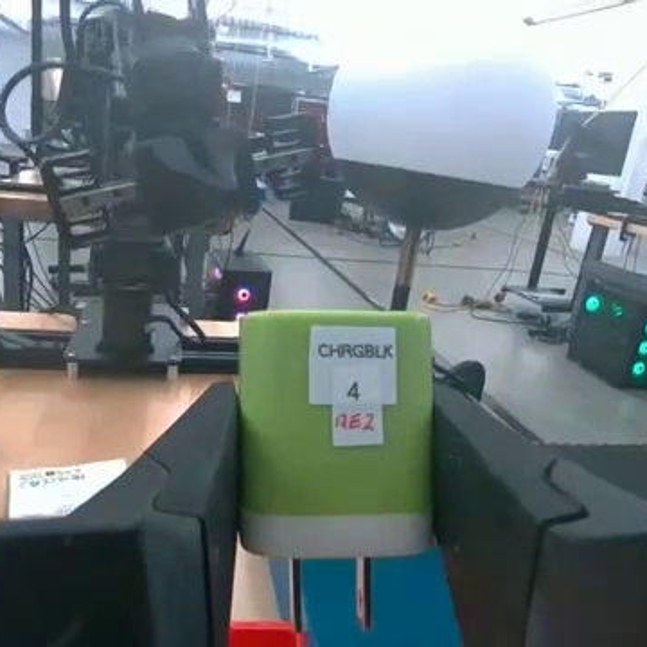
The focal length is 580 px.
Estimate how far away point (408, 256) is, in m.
0.561
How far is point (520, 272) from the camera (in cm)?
489.6
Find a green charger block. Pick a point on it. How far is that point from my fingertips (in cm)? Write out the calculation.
Where the fingertips would meet: at (347, 420), depth: about 10.9 cm
Green charger block: at (336, 387), depth: about 9.1 cm
Forward = object depth - fingertip depth = 9.1 - 10.9 = -1.8 cm
Right of the fingertips: about -0.3 cm
Down from the fingertips: about -0.8 cm
Distance = sqrt(forward^2 + right^2 + down^2) = sqrt((-1.8)^2 + (-0.3)^2 + (-0.8)^2) = 2.0 cm
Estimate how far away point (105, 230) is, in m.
0.393
